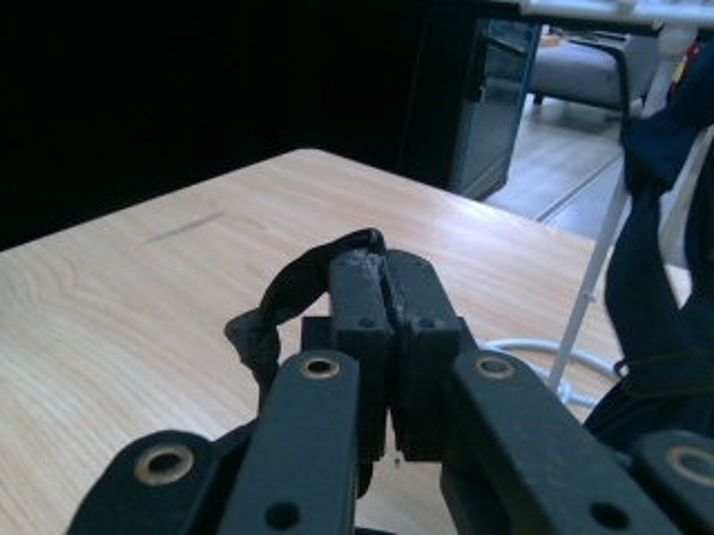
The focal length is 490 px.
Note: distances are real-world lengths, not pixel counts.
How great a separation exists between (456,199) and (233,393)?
322 mm

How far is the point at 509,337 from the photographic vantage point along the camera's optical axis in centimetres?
32.6

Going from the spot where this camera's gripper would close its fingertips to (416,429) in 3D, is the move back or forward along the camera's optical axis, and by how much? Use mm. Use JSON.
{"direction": "back", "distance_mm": 32}

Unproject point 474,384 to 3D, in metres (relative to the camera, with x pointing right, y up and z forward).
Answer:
(0.016, -0.016, 0.068)

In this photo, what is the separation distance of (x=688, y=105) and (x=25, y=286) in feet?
1.321

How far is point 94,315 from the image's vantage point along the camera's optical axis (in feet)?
1.064

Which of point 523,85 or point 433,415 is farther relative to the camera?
point 523,85

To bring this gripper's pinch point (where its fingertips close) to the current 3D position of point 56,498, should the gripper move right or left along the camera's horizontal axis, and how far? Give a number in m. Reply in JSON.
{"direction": "left", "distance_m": 0.141}

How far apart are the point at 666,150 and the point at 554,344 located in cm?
20.6

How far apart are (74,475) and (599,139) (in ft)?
10.628

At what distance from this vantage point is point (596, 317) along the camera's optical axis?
34.9cm

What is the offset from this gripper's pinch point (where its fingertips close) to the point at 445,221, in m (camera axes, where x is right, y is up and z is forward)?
(0.078, 0.050, 0.350)

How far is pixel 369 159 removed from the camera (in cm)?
148.8

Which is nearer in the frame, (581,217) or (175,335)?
(175,335)

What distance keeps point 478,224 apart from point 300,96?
1153mm

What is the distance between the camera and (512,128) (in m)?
1.925

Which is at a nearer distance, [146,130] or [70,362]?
[70,362]

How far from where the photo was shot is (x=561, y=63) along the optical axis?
264.3 centimetres

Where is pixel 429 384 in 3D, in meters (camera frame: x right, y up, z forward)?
(0.012, -0.019, 0.079)

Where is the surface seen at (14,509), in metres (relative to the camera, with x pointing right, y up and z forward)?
(-0.152, -0.108, 0.208)

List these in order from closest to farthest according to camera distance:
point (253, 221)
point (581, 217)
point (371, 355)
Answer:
1. point (371, 355)
2. point (253, 221)
3. point (581, 217)

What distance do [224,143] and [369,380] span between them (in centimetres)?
133.8

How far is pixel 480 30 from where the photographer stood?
4.346ft

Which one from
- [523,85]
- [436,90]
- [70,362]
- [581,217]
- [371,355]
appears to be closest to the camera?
[371,355]

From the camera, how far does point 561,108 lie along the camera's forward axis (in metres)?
3.547

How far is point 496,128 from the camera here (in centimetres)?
175.9

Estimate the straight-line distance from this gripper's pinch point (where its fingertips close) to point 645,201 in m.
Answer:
0.084
